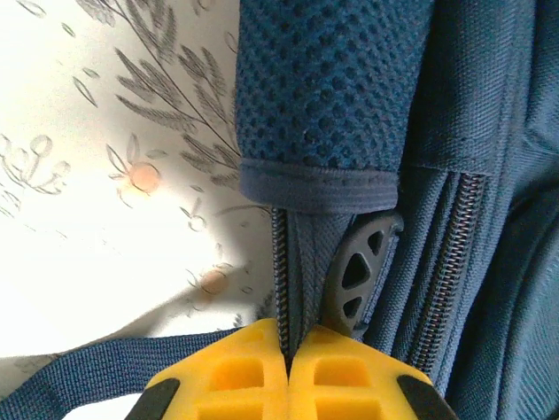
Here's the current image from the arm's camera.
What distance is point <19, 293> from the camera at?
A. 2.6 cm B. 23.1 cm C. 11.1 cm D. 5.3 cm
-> C
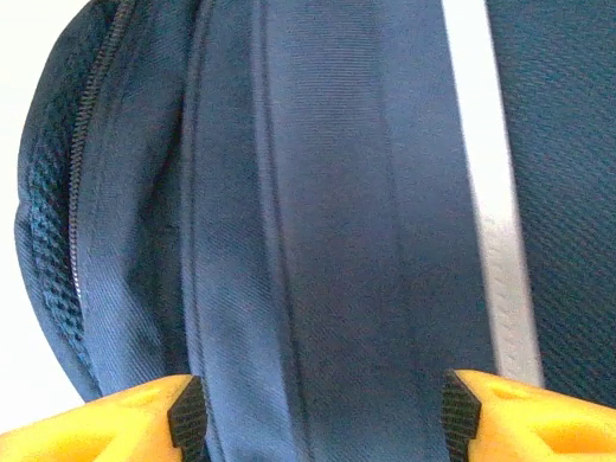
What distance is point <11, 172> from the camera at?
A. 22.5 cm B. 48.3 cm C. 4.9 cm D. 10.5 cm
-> A
